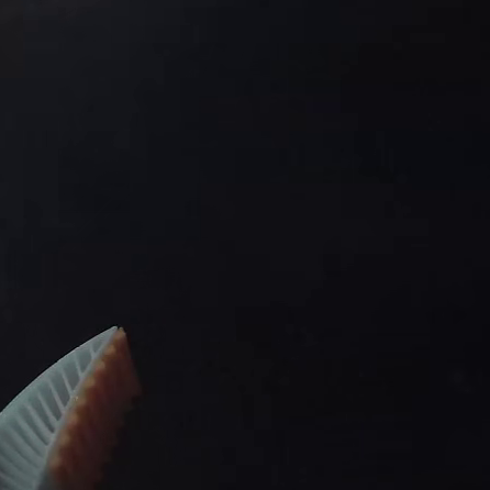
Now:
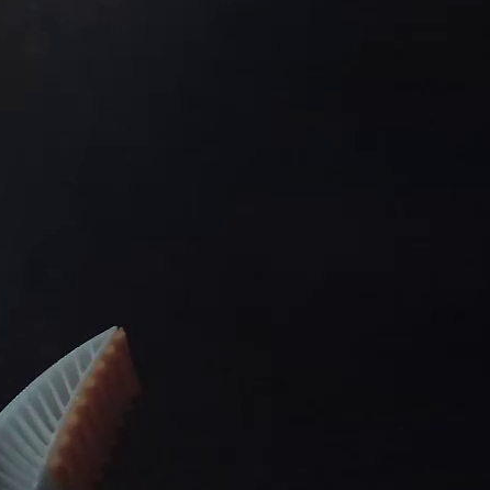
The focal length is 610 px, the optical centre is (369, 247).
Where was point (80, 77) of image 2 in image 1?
[75, 80]
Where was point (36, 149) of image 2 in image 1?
[30, 153]
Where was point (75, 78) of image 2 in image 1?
[69, 80]
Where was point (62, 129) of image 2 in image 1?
[55, 133]
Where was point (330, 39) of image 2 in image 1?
[326, 51]
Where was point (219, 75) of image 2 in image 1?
[214, 84]
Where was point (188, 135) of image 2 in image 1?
[181, 146]
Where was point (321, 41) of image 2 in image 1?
[317, 53]
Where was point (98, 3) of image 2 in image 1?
[94, 3]
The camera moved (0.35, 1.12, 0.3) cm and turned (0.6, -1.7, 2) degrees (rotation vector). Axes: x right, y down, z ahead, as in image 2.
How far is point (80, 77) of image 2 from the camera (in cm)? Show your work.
In image 1: (75, 80)
Lens distortion: too large to triangulate
Depth: about 29.8 cm
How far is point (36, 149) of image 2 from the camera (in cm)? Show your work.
In image 1: (30, 153)
Lens distortion: too large to triangulate
Depth: about 27.1 cm
